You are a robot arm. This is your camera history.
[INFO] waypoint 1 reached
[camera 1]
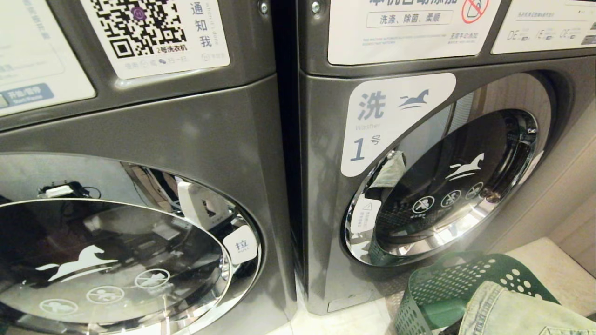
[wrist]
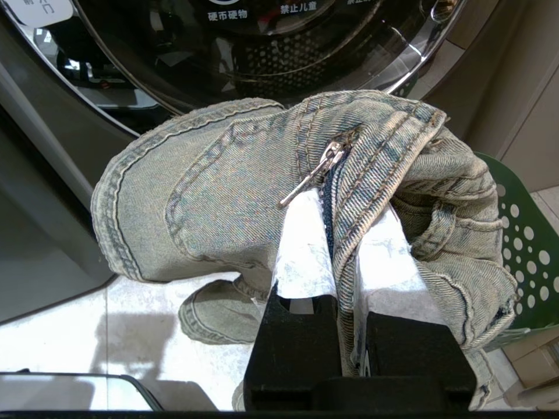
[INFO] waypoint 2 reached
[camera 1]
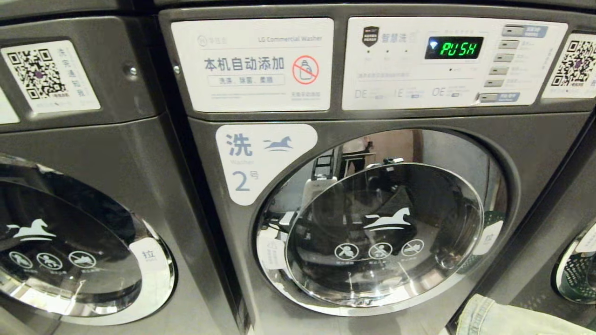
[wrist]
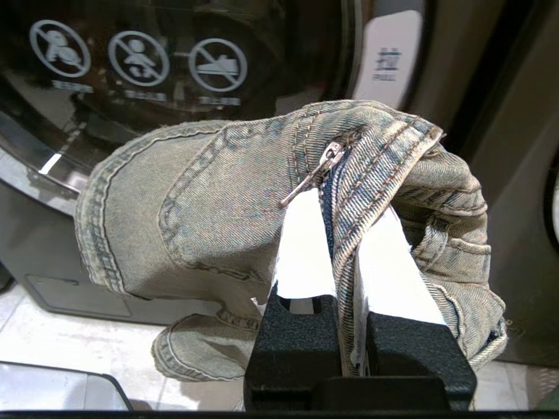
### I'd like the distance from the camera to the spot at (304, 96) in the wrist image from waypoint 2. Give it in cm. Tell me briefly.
Depth: 38.9 cm.

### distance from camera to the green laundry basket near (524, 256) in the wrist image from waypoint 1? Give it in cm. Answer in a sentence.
Its depth is about 51.5 cm.

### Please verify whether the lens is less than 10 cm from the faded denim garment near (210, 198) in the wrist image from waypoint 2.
no

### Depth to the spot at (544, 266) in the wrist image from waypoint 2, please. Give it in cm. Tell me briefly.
Maybe 50.9 cm.

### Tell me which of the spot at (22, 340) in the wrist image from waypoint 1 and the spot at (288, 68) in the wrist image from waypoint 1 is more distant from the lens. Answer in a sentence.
The spot at (22, 340) in the wrist image from waypoint 1 sits farther back.

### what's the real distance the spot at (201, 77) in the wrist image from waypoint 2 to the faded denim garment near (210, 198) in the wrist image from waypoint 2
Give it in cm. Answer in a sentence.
It's about 25.9 cm.

